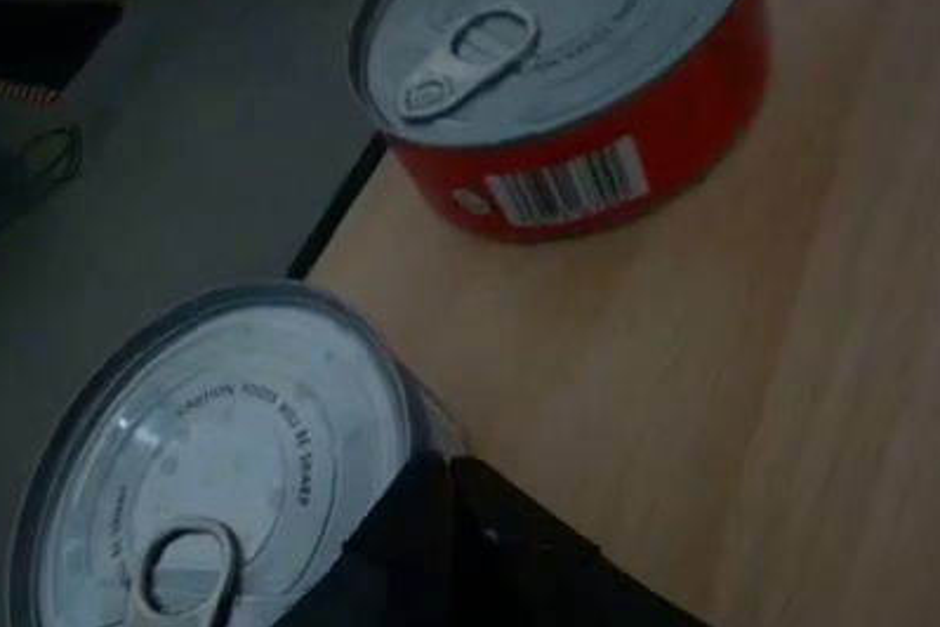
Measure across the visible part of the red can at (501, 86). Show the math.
True span ≈ 8.3 cm
Edges: (354, 86), (762, 86)
Span in pixels = 762 − 354 = 408 px
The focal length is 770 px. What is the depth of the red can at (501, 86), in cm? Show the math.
Depth = focal length × true span ÷ span in pixels = 770 × 8.3 ÷ 408 = 15.7 cm
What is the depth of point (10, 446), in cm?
153.9
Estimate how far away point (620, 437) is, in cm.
14.0
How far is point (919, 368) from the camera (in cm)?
12.3
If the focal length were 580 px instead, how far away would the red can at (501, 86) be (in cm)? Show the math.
Depth = focal length × true span ÷ span in pixels = 580 × 8.3 ÷ 408 = 11.8 cm
